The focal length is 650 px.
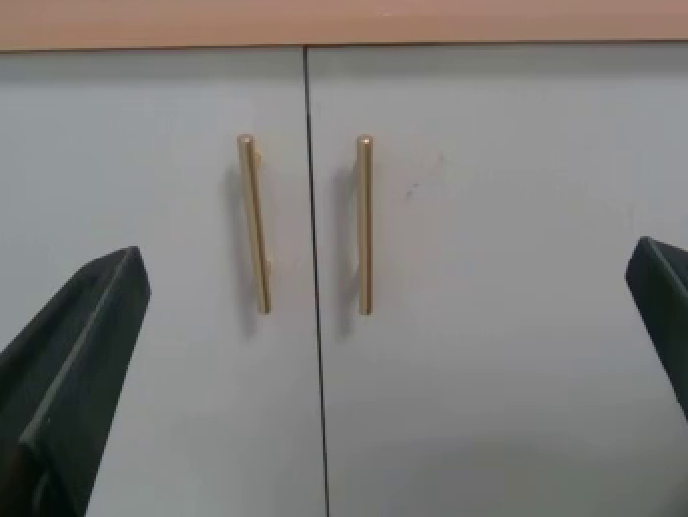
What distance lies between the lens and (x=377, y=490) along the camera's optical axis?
0.64 metres

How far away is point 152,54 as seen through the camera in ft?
1.31

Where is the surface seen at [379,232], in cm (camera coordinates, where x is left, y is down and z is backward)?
(-2.5, -1.8, -47.7)

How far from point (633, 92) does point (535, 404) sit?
0.934 feet

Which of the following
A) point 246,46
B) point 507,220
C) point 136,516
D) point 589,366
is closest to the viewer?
point 246,46

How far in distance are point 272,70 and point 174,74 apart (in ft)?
0.20

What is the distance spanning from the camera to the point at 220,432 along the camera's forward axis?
1.925 ft

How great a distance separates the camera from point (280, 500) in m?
0.64

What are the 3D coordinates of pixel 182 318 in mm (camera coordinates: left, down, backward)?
(128, 48, -515)

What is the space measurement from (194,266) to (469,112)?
0.739 ft

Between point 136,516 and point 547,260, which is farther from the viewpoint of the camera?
point 136,516

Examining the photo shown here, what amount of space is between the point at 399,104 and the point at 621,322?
0.870 ft

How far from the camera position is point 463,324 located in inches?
20.73

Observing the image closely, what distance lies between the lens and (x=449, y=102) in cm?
42.2

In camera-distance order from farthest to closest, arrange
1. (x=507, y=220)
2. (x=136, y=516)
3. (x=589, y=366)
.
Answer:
(x=136, y=516) > (x=589, y=366) > (x=507, y=220)

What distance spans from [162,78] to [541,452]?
470 millimetres

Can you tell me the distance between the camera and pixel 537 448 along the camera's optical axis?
61.1 cm

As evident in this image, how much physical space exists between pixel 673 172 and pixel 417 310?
20.7cm

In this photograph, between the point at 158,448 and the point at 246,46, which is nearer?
the point at 246,46

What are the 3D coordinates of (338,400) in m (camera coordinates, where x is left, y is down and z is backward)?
(0.006, 0.125, -0.569)

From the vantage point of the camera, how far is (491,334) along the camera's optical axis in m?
0.53

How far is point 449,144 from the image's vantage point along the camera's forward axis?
0.44 metres

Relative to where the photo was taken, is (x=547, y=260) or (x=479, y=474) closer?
(x=547, y=260)
